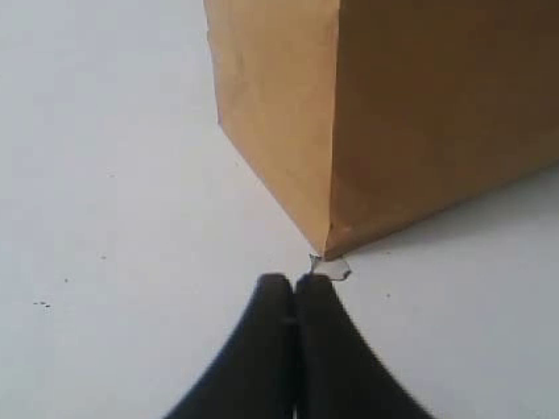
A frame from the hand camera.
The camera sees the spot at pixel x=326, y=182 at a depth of 28.3 cm.
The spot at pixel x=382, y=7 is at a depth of 22.1 cm.
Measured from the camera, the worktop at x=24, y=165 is 40.6 cm away.
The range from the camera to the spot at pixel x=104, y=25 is 55.6 cm.
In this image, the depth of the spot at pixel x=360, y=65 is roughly 23.6 cm.
